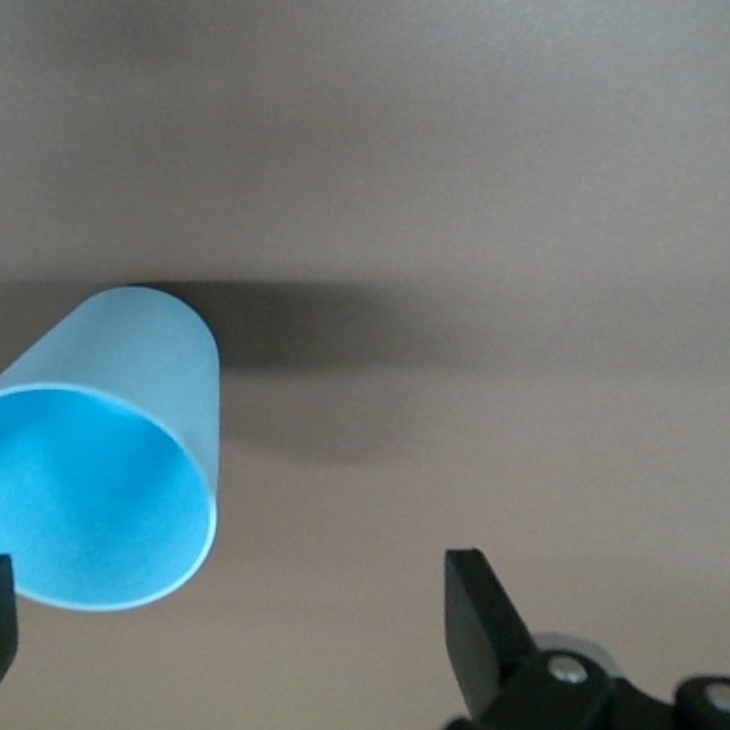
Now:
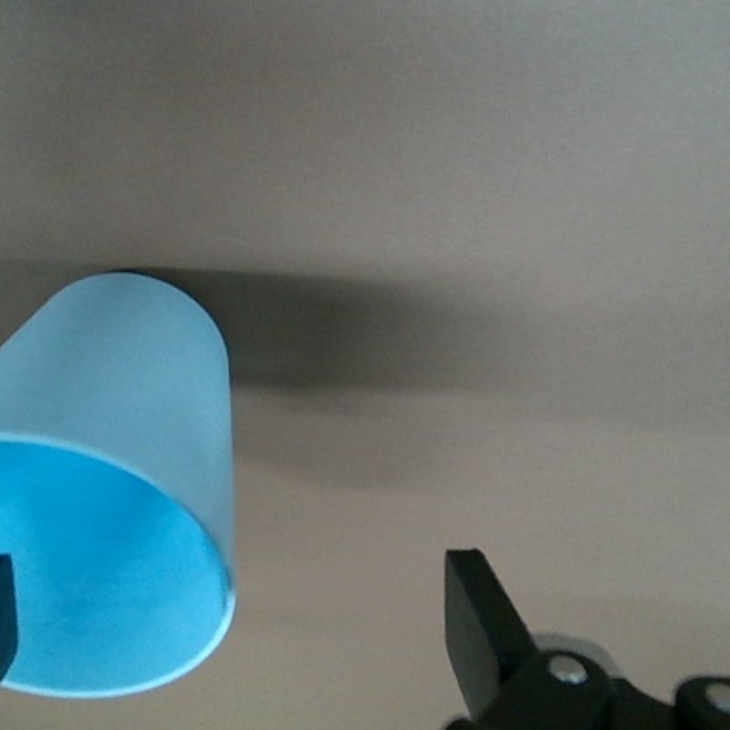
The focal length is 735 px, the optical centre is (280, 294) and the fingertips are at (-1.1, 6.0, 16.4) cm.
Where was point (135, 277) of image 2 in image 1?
[145, 289]
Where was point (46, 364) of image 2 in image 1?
[73, 344]
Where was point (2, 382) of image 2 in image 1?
[41, 356]
